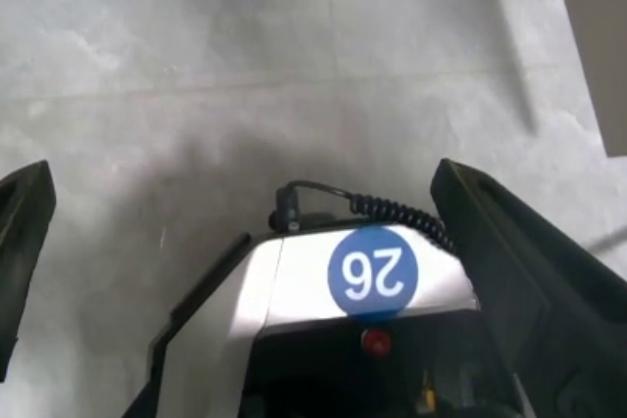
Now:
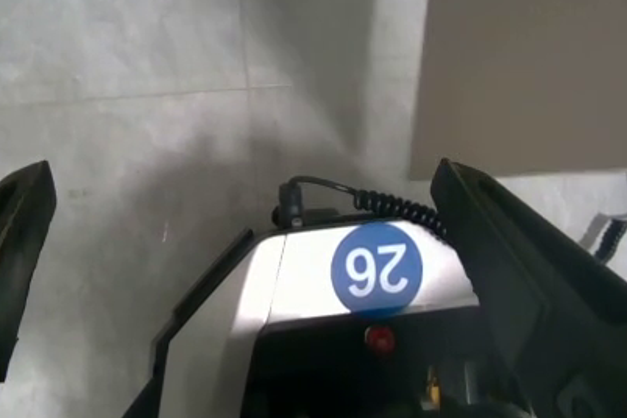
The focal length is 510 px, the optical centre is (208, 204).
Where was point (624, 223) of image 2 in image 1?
out of view
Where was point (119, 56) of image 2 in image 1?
[214, 47]
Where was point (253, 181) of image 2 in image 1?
[340, 169]
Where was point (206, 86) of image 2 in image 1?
[297, 76]
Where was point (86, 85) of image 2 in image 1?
[182, 75]
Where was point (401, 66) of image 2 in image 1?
[480, 57]
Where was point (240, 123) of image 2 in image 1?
[329, 113]
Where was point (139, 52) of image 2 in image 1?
[234, 43]
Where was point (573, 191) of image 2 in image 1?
out of view
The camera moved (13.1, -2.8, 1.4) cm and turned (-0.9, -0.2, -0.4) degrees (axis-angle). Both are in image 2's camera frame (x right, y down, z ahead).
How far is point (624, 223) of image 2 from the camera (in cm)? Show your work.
In image 1: out of view, so can't triangulate
Depth ~ 80.3 cm
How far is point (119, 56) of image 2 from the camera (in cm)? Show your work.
In image 1: (214, 47)
Lens distortion: small
With the camera's turn undone = (214, 47) rotated by (0.9, 0.2, 0.4) degrees = (217, 38)
Disparity in x = 217 - 119 = 98 px
Pixels from centre = 217 - 208 = 9 px
Depth = (focal length * move right - pixels from centre * move ahead) / disparity = (510 * 13.1 - 9 * 1.4) / 98 = (6681 - 12.6) / 98 = 6668.4 / 98 = 68.0 cm
